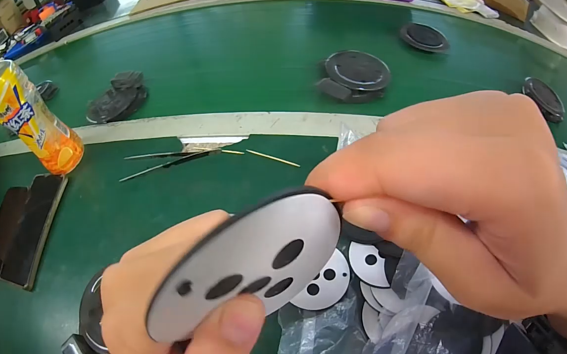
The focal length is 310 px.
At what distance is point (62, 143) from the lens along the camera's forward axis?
32.4 cm

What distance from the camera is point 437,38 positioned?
45.8cm

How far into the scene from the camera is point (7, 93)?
223mm

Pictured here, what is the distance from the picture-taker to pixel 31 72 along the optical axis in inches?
30.35

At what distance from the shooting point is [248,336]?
7.9 centimetres

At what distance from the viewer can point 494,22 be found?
0.55 meters

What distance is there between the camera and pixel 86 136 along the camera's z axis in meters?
0.38

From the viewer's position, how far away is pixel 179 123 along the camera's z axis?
0.38m

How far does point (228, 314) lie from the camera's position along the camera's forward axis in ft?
0.25
